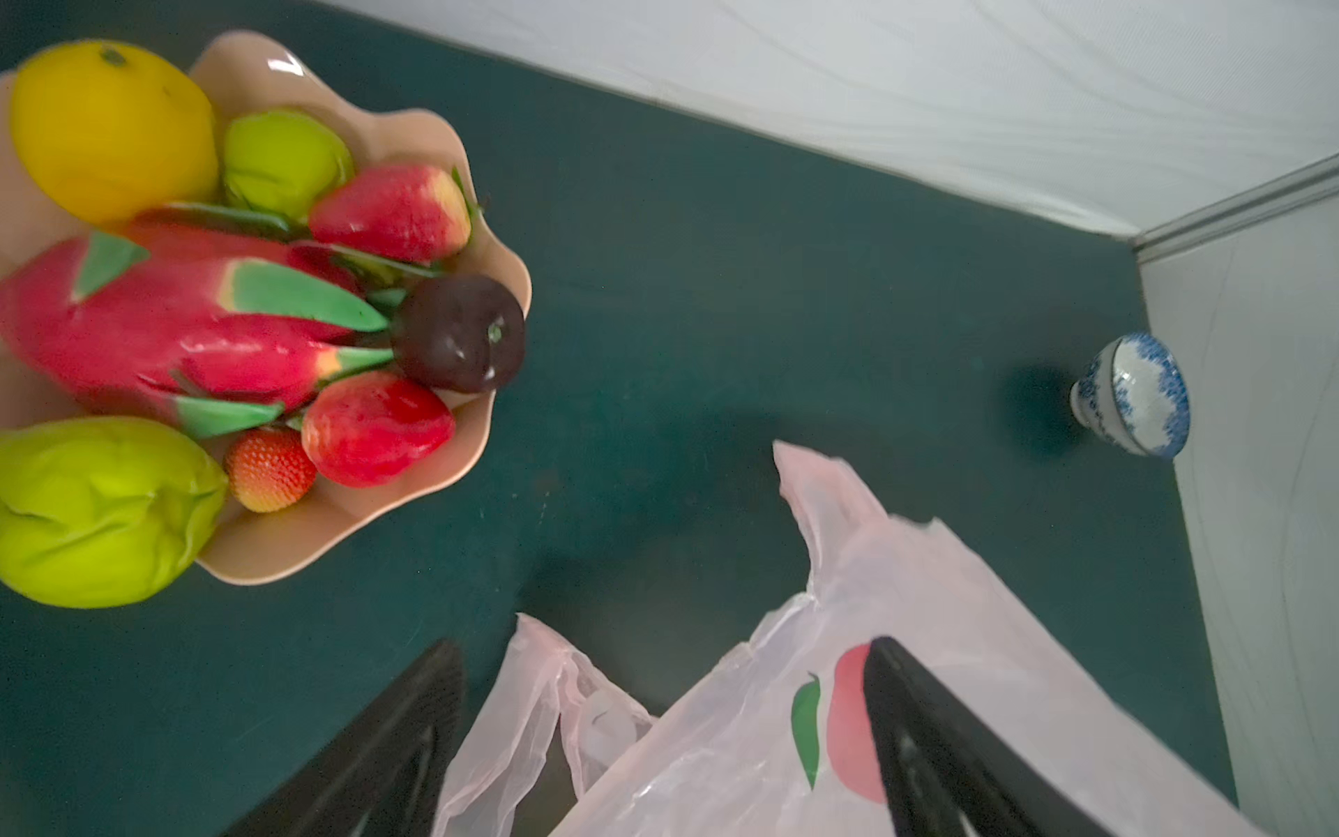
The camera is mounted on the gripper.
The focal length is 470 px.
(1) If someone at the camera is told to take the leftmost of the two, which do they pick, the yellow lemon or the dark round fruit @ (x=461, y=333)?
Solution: the yellow lemon
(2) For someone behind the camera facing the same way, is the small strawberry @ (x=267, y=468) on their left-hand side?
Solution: yes
